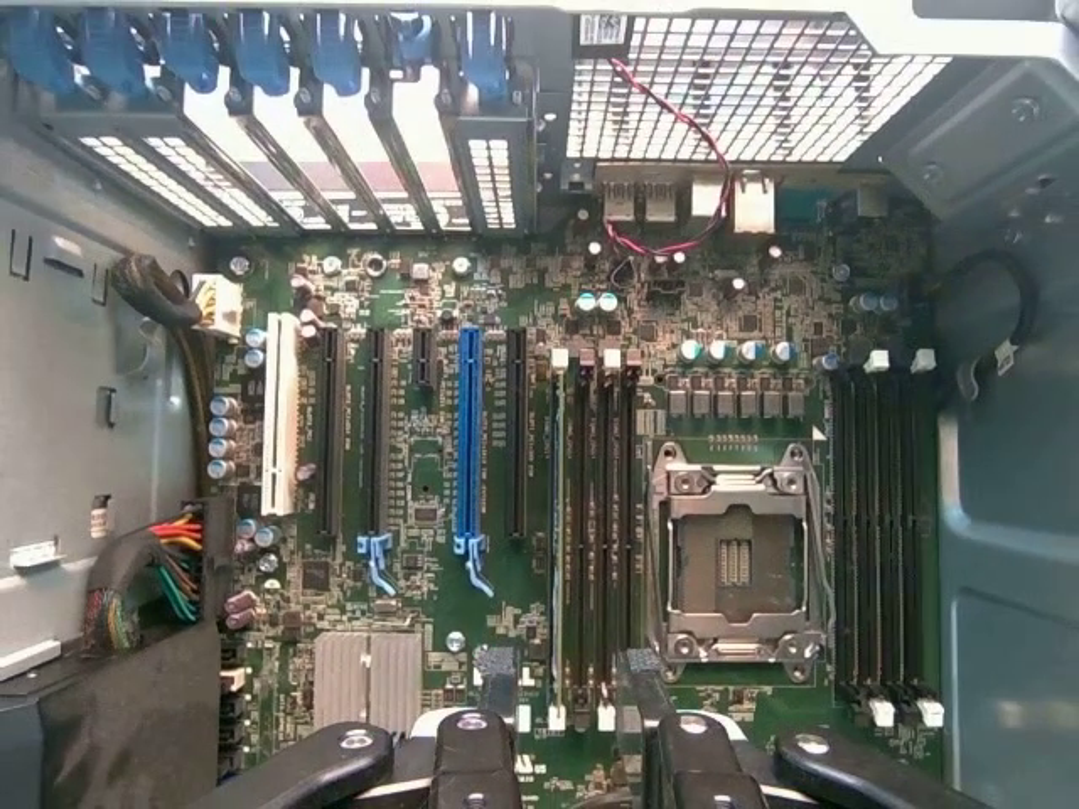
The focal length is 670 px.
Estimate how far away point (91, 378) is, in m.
0.229
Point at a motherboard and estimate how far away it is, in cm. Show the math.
Position in the image: (557, 447)
Opposite edges: (240, 518), (932, 489)
Size in the image = √((932 - 240)² + (518 - 489)²) = 693 px
True size ≈ 30.7 cm
Depth = focal length × true size / size in the image = 670 × 30.7 / 693 = 29.7 cm
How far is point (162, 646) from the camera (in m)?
0.227
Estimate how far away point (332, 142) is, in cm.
21.1
